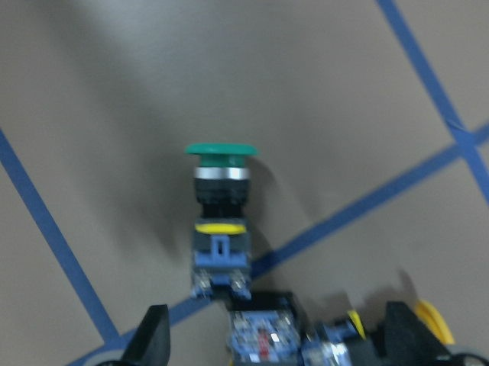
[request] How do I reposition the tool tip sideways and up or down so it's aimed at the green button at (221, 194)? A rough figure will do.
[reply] To center the green button at (221, 194) on the tool axis, the gripper moves 3 centimeters left and 5 centimeters up.
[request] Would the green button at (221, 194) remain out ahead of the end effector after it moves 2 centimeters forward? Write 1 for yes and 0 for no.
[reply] 1
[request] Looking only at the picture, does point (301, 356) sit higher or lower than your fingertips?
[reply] Point (301, 356) is lower in the picture.
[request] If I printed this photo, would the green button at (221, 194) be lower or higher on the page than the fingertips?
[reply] The green button at (221, 194) is higher in the photo.
